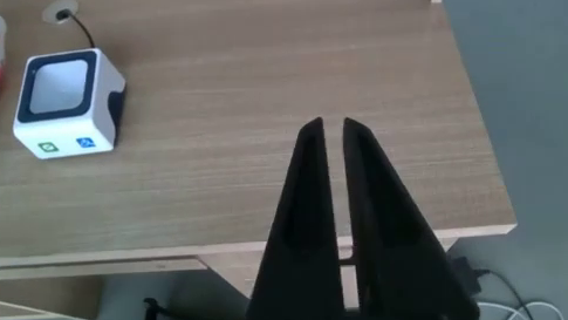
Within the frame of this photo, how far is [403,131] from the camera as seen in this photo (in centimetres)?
45.1

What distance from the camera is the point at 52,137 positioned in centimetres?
45.0

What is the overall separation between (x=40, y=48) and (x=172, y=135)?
0.283 metres

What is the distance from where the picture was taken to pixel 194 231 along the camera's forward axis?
413 millimetres

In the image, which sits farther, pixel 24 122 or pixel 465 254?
pixel 465 254

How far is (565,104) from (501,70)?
0.787 ft

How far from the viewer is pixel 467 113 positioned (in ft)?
1.505

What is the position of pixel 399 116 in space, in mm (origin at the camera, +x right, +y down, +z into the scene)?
(142, -53, 461)

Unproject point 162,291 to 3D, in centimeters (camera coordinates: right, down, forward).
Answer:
(-34.5, 37.2, 110.4)

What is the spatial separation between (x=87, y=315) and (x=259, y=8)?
3.153 ft

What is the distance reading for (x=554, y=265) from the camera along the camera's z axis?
105.0 centimetres

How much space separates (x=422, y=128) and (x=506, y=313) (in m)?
0.842

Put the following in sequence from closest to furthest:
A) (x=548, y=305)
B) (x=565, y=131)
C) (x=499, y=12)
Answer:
(x=548, y=305) < (x=565, y=131) < (x=499, y=12)

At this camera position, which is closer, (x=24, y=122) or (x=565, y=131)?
(x=24, y=122)

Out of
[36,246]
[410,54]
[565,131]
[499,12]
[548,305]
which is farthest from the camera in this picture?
[499,12]

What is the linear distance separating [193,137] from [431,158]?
0.283 metres

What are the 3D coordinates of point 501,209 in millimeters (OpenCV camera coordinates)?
(233, 53, 398)

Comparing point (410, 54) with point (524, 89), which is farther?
point (524, 89)

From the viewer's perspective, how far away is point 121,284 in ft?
3.686

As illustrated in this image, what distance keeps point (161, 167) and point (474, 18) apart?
1468 mm

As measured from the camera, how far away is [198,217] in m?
0.420

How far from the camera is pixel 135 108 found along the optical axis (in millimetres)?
501

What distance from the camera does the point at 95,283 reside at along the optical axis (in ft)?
3.652
